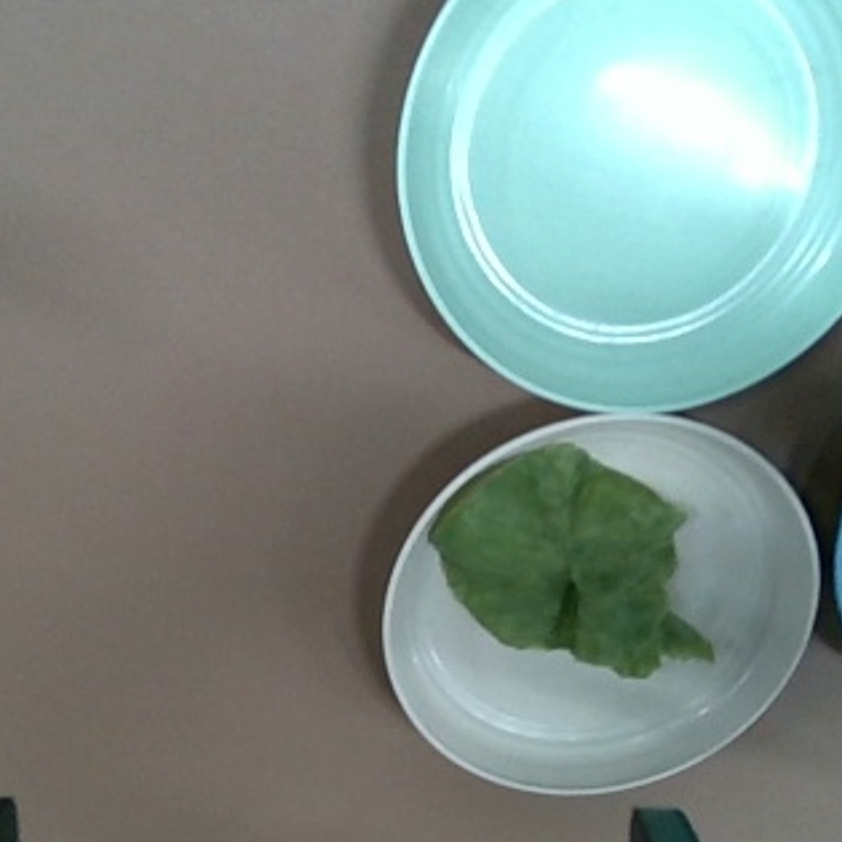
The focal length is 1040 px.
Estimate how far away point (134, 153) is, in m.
0.388
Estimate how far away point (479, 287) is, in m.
0.402
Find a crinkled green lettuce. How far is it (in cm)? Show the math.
Location: (557, 546)
Edge pixels: (453, 592), (673, 544)
Apparent size = √((673 − 453)² + (592 − 544)²) = 225 px
True size ≈ 9.9 cm
Distance from the camera = focal length × true size ÷ apparent size = 1040 × 9.9 ÷ 225 = 45.8 cm
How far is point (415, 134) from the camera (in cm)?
37.2
